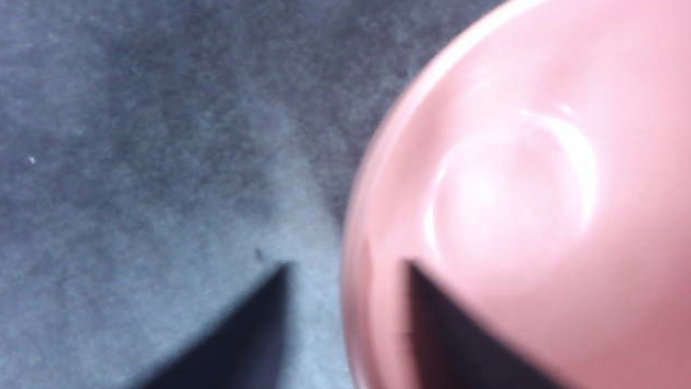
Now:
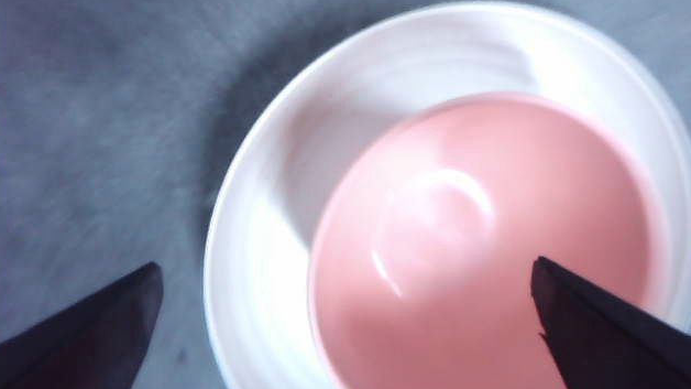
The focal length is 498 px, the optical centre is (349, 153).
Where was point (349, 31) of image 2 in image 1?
out of view
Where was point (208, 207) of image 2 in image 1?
out of view
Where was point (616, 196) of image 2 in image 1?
out of view
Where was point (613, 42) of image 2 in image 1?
out of view
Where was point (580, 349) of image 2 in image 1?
on the gripper
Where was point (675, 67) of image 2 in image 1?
out of view
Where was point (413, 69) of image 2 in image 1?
out of view
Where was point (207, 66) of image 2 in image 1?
out of view
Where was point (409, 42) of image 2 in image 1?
out of view
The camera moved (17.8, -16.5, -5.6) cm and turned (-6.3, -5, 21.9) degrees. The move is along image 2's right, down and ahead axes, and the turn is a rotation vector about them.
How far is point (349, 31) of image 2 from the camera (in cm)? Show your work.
Match in image 1: out of view, so can't triangulate
Estimated depth ≈ 19.8 cm
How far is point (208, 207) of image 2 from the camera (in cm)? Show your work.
Match in image 1: out of view, so can't triangulate
Estimated depth ≈ 20.2 cm
